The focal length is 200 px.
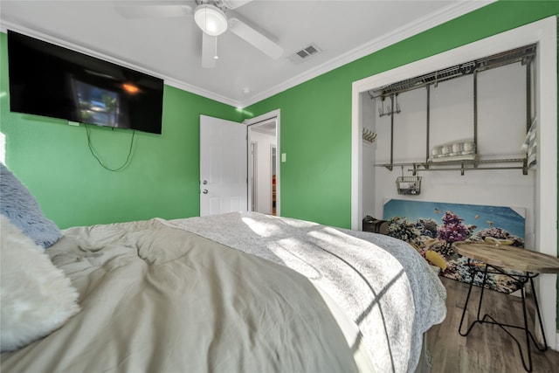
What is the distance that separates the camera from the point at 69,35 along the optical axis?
6.72 feet

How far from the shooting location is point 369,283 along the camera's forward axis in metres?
0.75

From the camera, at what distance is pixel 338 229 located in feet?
4.69

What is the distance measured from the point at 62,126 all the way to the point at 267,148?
3.96 m

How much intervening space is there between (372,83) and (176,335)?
2595 mm

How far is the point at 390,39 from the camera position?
2064 millimetres

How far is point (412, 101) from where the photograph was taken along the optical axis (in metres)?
2.91

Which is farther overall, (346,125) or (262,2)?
(346,125)

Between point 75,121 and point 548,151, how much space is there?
4.17 meters

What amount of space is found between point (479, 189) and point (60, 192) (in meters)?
4.70

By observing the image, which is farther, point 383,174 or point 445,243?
point 383,174

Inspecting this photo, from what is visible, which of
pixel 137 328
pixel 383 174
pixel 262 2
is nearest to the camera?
pixel 137 328

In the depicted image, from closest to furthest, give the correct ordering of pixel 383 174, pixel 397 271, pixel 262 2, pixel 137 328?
pixel 137 328, pixel 397 271, pixel 262 2, pixel 383 174

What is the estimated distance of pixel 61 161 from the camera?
86.6 inches

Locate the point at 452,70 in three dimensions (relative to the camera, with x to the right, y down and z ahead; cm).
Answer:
(204, -137, 240)

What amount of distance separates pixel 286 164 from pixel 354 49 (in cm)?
162

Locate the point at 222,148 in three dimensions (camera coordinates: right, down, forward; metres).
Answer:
(-0.95, -0.64, 3.40)

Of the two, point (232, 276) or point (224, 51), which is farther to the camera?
point (224, 51)

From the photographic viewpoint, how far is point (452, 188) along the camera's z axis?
2.58 m

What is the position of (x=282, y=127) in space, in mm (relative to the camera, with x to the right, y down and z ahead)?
(47, -897, 3133)

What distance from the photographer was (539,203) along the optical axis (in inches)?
56.6

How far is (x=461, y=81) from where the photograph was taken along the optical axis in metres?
2.53

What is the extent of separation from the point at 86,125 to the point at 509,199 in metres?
4.77
